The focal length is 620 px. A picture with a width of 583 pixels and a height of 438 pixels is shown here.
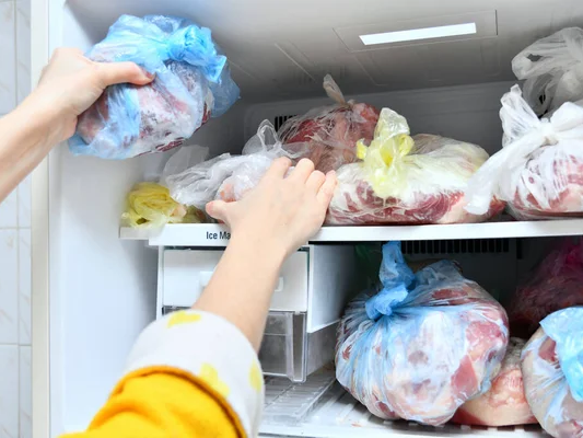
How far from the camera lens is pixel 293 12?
71 centimetres

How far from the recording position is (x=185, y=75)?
736 mm

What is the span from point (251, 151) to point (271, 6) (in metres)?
0.20

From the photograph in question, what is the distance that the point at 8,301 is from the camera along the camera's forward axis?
1225 mm

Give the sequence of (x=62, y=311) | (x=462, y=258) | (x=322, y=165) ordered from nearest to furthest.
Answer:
(x=62, y=311) → (x=322, y=165) → (x=462, y=258)

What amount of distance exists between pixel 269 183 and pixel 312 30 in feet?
0.70

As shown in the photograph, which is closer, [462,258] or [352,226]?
[352,226]

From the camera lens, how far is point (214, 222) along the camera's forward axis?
0.86 meters

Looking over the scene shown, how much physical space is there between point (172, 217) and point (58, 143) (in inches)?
6.7

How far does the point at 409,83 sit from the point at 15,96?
2.54 feet

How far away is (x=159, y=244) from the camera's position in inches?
31.2

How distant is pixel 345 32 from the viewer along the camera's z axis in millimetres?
771

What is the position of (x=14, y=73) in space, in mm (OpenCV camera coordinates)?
(-551, -289, 1230)

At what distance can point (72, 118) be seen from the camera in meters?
0.69

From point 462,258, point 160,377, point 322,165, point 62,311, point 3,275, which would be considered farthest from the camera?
point 3,275

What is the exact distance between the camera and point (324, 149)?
0.87m

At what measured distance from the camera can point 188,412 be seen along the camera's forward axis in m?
0.36

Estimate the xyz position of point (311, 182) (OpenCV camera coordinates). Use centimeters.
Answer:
(2, -4, 72)

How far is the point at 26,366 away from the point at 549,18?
1100 mm

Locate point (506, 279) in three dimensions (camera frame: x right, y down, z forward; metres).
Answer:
(0.35, 0.10, 1.01)

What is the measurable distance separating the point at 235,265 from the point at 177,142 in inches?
11.8

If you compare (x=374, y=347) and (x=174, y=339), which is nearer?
(x=174, y=339)

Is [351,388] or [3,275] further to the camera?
[3,275]
